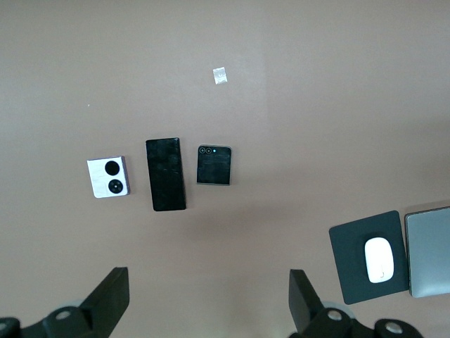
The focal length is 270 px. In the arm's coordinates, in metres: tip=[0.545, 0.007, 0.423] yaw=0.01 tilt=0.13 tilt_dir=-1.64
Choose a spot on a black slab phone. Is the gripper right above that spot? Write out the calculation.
Black slab phone: at (214, 158)
Spot straight below the gripper: (224, 158)
Offset right in the picture ≈ -0.020 m
Offset up in the picture ≈ 0.001 m
Picture right, in the arm's axes = (cos(yaw), sin(yaw)) = (cos(0.01), sin(0.01)) = (1.000, 0.010)
Picture up, in the arm's axes = (-sin(yaw), cos(yaw)) = (-0.010, 1.000)
Move = offset right × picture right + offset up × picture up = -0.020 × (1.000, 0.010) + 0.001 × (-0.010, 1.000) = (-0.020, 0.001) m
Target = tip + move = (0.545, 0.007) + (-0.020, 0.001) = (0.525, 0.008) m
Distance to move = √((-0.020)² + 0.001²) = 0.02002 m
Lined up (within 0.02 m)? 0.02002 ≥ 0.02, so no
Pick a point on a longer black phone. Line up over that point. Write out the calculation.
Longer black phone: at (163, 151)
Spot straight below the gripper: (224, 158)
Offset right in the picture ≈ -0.127 m
Offset up in the picture ≈ 0.019 m
Picture right, in the arm's axes = (cos(yaw), sin(yaw)) = (cos(0.01), sin(0.01)) = (1.000, 0.010)
Picture up, in the arm's axes = (-sin(yaw), cos(yaw)) = (-0.010, 1.000)
Move = offset right × picture right + offset up × picture up = -0.127 × (1.000, 0.010) + 0.019 × (-0.010, 1.000) = (-0.127, 0.018) m
Target = tip + move = (0.545, 0.007) + (-0.127, 0.018) = (0.418, 0.025) m
Distance to move = √((-0.127)² + 0.018²) = 0.128 m
Lined up before the move (within 0.02 m)? 0.128 ≥ 0.02, so no
